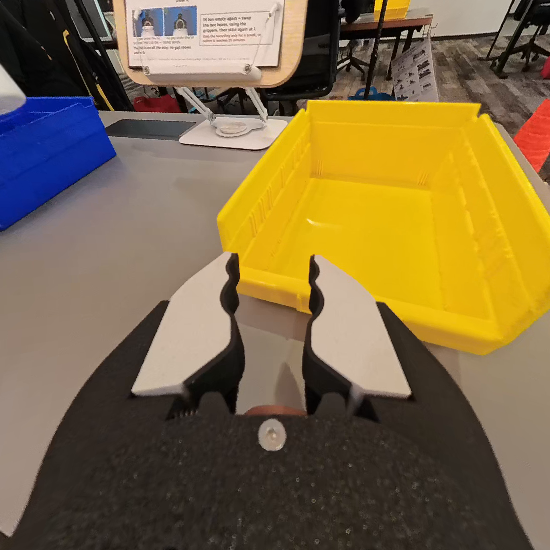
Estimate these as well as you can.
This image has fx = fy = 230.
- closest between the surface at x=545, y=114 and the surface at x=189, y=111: the surface at x=545, y=114
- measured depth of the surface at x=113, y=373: 6.4 cm
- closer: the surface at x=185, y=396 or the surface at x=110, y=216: the surface at x=185, y=396
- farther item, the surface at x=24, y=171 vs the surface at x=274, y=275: the surface at x=24, y=171
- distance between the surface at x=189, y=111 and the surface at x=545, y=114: 320.0 cm
